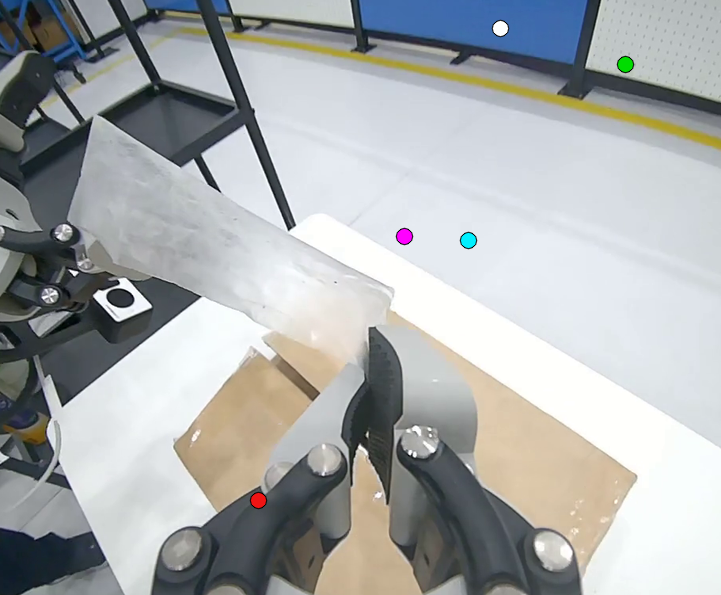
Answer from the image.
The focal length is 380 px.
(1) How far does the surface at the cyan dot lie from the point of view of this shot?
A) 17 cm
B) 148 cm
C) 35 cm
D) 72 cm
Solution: B
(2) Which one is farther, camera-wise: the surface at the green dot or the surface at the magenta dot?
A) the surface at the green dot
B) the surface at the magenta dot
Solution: A
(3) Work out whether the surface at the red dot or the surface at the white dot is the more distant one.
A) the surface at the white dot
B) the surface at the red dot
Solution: A
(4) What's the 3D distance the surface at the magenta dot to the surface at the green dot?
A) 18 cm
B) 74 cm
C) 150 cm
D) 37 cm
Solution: C
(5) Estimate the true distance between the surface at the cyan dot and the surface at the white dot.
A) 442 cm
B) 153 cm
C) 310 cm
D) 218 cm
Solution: B
